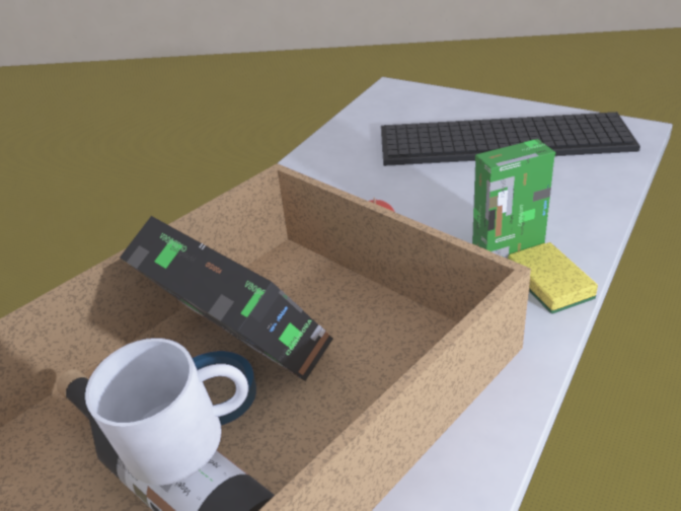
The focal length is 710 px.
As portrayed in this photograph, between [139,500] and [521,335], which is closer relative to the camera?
[139,500]

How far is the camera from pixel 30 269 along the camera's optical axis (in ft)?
7.521

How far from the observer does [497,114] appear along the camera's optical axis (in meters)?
1.335

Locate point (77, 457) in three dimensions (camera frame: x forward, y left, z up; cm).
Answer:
(76.4, 27.5, -21.2)

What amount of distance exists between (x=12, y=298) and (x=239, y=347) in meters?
1.553

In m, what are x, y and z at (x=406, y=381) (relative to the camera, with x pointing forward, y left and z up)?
(0.651, -0.061, -0.115)

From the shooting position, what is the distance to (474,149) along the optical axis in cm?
119.8

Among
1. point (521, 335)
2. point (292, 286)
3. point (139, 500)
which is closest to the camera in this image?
point (139, 500)

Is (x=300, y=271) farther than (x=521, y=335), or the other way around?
(x=300, y=271)

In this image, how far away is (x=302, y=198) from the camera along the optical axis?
0.976 meters

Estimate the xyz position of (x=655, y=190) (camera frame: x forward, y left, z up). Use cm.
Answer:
(237.4, -106.9, 22.2)

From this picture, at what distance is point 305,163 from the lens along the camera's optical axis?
1.237 m

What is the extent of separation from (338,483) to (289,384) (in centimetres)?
22.0

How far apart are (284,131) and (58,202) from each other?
0.898 meters

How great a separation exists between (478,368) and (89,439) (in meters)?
0.424

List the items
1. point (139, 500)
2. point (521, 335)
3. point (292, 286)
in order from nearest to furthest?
point (139, 500) < point (521, 335) < point (292, 286)

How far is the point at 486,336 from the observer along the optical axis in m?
0.743

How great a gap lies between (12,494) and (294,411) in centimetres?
29.0

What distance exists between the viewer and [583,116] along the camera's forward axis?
1266mm

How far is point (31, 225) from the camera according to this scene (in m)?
2.498

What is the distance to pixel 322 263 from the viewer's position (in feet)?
3.282

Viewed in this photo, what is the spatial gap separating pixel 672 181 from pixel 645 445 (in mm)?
1181
